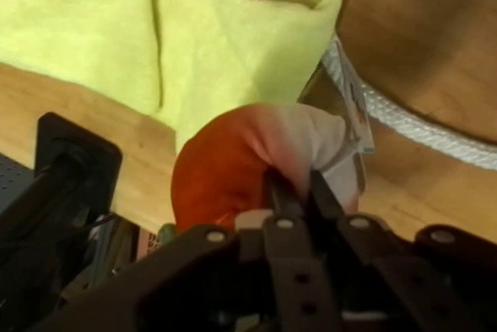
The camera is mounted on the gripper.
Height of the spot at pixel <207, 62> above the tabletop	2 cm
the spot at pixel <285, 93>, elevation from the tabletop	4 cm
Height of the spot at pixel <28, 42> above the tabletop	3 cm
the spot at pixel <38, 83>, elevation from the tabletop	0 cm
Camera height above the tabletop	27 cm
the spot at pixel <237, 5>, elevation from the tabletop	4 cm
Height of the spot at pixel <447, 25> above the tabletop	0 cm
